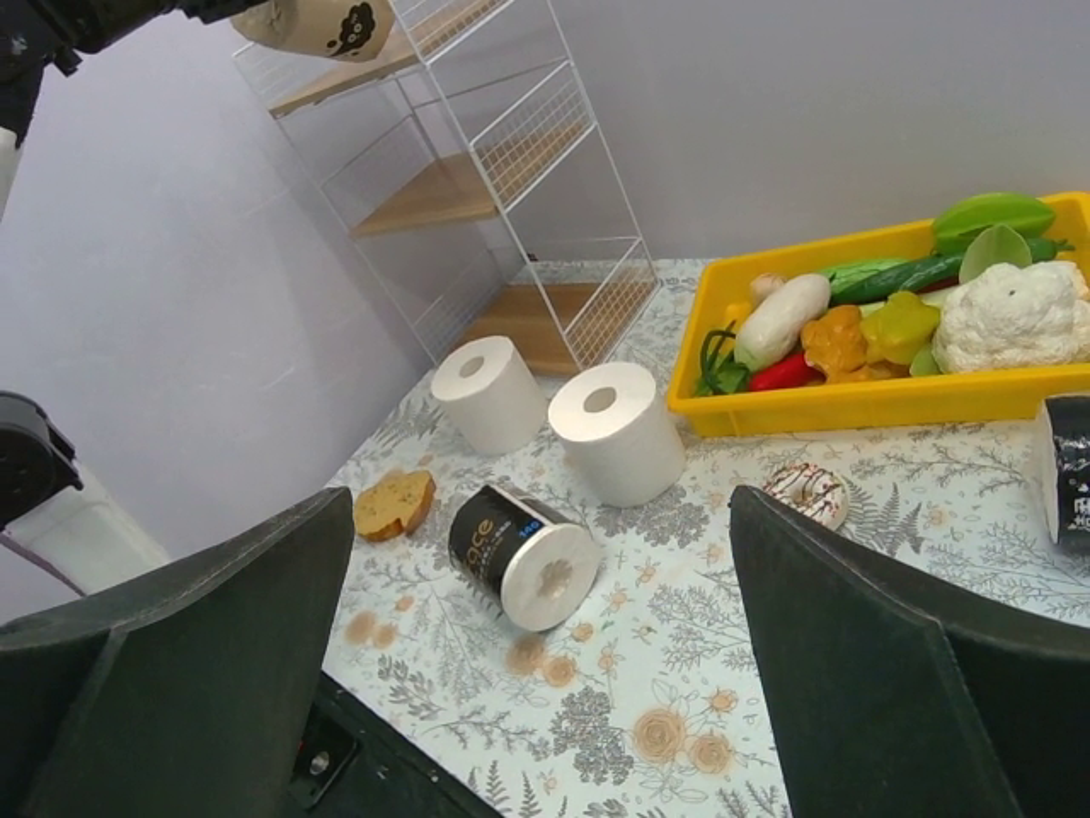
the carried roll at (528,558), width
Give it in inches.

It measures about 3.7 inches.

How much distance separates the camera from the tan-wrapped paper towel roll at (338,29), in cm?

Approximately 54.4 centimetres.

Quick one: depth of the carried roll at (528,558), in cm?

Looks like 55.8 centimetres.

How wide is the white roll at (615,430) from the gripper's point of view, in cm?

9.9 centimetres wide.

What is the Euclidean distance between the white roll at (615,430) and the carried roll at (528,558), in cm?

That's roughly 13.9 centimetres.

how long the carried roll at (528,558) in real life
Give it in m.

It comes to about 0.138 metres.

